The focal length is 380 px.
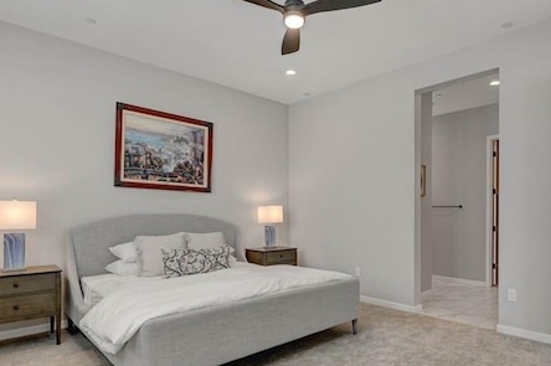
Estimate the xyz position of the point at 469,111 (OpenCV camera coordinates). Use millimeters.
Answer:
(3226, -1183, 6133)

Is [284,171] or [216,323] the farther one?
[284,171]

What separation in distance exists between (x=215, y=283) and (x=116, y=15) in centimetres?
246

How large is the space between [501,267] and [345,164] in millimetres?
2292

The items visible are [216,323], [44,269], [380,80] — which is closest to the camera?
[216,323]

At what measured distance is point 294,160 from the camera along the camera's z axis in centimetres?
581

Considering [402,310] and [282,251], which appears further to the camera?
[282,251]

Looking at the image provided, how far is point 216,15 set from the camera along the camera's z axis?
3.40 m

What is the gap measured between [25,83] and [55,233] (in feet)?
4.68

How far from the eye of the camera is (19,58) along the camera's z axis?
3744 mm

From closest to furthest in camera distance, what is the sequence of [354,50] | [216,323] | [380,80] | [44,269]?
[216,323], [44,269], [354,50], [380,80]

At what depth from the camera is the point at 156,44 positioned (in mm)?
4015

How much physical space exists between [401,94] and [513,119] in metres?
1.30

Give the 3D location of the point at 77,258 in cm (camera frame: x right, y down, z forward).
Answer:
(-191, 75, 377)

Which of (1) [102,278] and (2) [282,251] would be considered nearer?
(1) [102,278]

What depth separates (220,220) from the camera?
5040 millimetres

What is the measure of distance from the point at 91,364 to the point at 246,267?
65.8 inches

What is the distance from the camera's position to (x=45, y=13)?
3497 millimetres

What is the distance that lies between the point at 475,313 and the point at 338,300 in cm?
194

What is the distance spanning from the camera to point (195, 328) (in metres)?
2.35

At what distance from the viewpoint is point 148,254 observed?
3668 mm

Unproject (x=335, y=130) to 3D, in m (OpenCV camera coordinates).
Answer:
(0.84, -0.71, 5.21)

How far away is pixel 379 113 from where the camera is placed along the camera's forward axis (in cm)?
467
